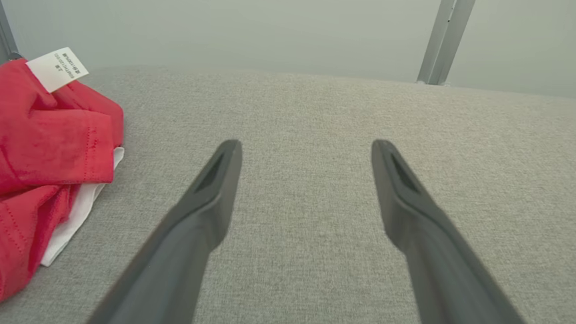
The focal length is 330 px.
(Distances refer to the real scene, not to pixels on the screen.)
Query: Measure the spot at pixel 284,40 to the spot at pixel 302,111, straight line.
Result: 43.3 cm
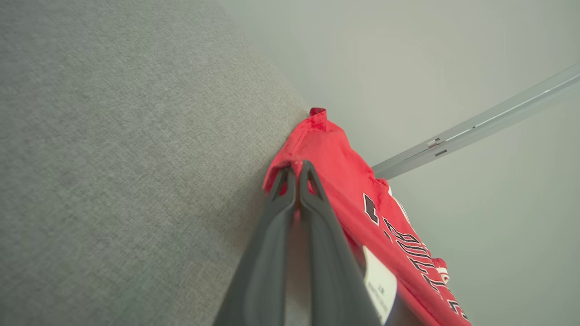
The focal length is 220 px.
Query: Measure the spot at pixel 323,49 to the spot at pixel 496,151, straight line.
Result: 58.5 cm
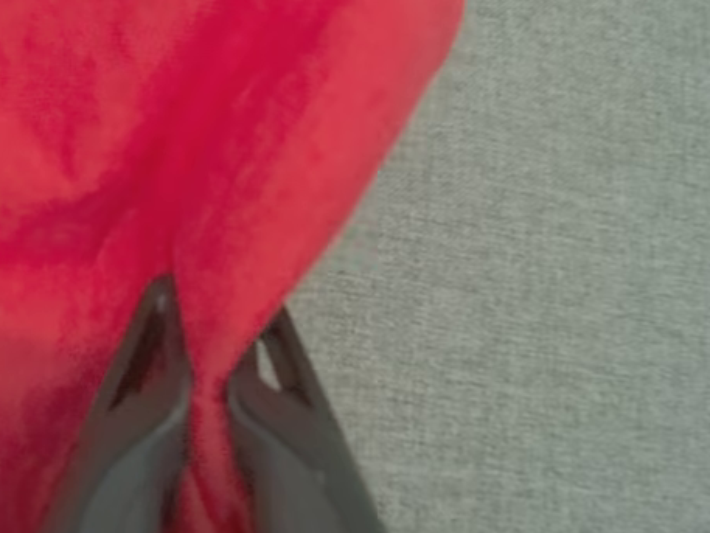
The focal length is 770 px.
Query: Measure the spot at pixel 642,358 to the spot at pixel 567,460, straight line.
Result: 2.9 cm
